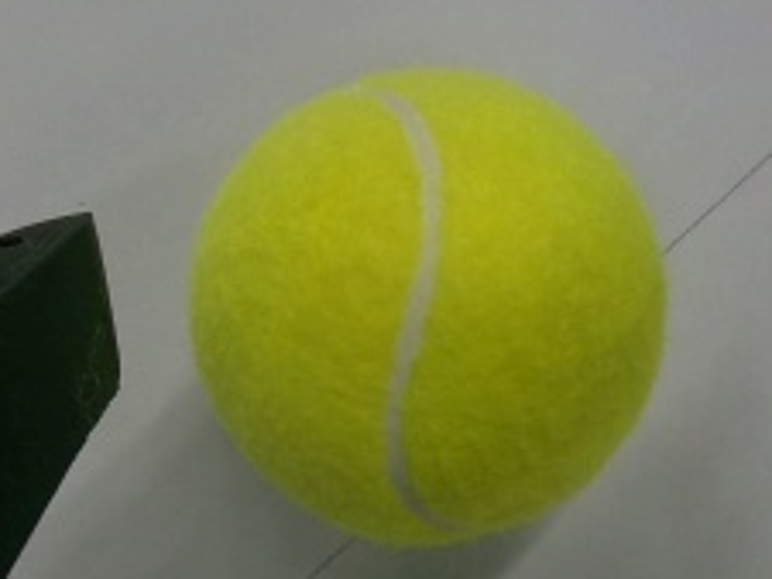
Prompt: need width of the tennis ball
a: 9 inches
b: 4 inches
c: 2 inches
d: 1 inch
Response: c

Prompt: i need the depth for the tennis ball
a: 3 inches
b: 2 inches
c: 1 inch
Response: a

